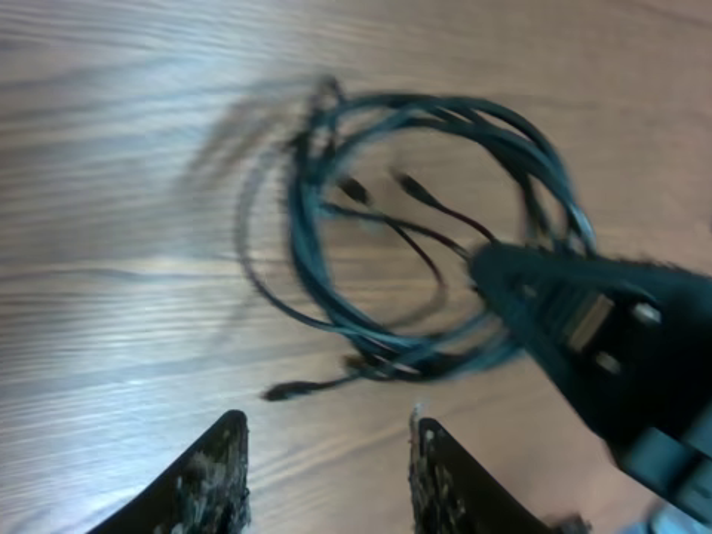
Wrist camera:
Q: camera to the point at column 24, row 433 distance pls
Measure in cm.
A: 28.6 centimeters
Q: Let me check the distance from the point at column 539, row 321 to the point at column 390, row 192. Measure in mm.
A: 200 millimeters
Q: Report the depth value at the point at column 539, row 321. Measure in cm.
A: 18.8 centimeters
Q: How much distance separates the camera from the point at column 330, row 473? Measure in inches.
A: 16.1 inches
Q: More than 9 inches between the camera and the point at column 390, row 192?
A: yes
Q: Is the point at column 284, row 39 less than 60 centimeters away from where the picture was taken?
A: yes
